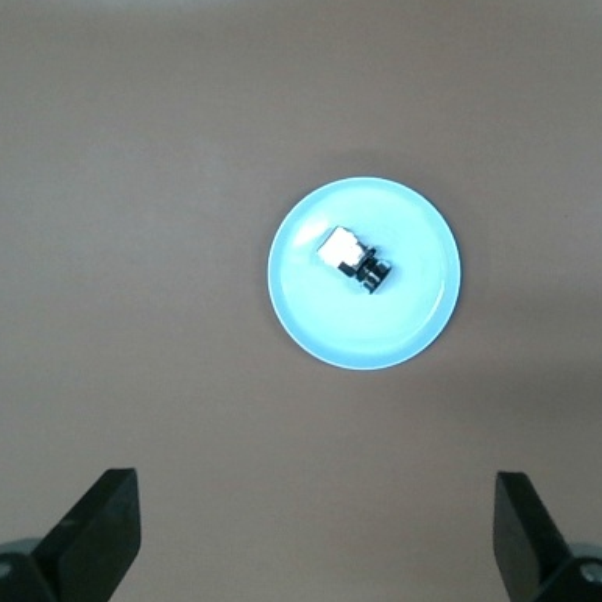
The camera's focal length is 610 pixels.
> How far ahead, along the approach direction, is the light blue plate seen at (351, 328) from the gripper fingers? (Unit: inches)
17.1 in
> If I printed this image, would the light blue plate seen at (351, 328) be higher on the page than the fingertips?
yes
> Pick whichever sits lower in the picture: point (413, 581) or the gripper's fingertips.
point (413, 581)
